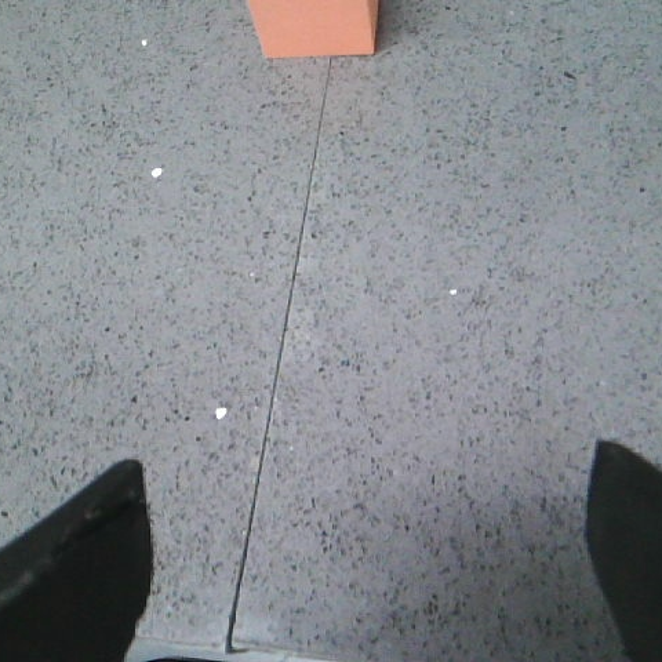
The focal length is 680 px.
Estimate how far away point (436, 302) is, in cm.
29.7
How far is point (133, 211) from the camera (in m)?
0.336
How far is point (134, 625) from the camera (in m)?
0.105
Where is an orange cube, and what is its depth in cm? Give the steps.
Pixel: (297, 28)
Opposite edges: (255, 28), (375, 28)
Apparent size = 375 - 255 = 120 px
Actual size ~ 6.2 cm
Distance from the camera = focal length * actual size / apparent size = 680 * 6.2 / 120 = 35.1 cm
